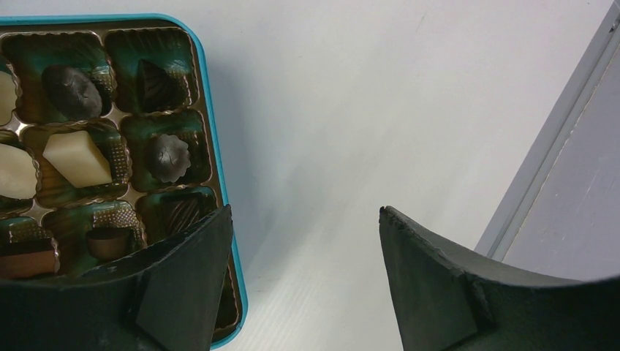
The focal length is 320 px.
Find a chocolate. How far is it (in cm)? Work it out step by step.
Position in the image: (72, 93)
Endpoints: (54, 106), (88, 78)
Span in pixels = sqrt((88 - 54)^2 + (106 - 78)^2) = 44 px
Real span ≈ 2.3 cm
Distance from the camera = focal length * real span / span in pixels = 320 * 2.3 / 44 = 16.7 cm
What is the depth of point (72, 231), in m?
0.166
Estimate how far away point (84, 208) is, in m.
0.175
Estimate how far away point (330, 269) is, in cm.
25.8
